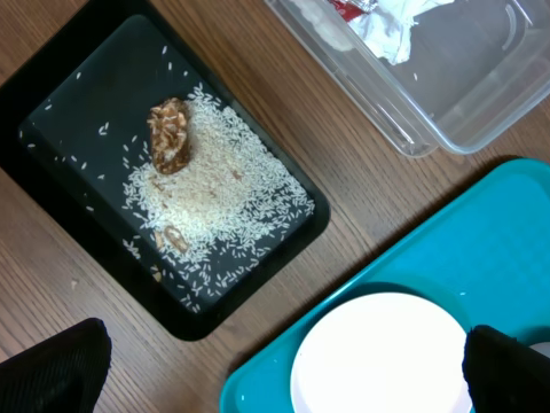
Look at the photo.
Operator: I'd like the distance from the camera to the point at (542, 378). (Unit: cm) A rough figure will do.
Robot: 7 cm
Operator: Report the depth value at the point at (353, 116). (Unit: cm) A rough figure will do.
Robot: 35 cm
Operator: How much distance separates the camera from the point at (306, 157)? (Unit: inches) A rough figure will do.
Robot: 14 in
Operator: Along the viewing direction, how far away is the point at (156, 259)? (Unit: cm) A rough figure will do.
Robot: 37 cm
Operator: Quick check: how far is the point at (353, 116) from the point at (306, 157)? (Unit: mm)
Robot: 60 mm
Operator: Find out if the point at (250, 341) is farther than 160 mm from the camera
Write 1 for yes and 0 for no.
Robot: 1
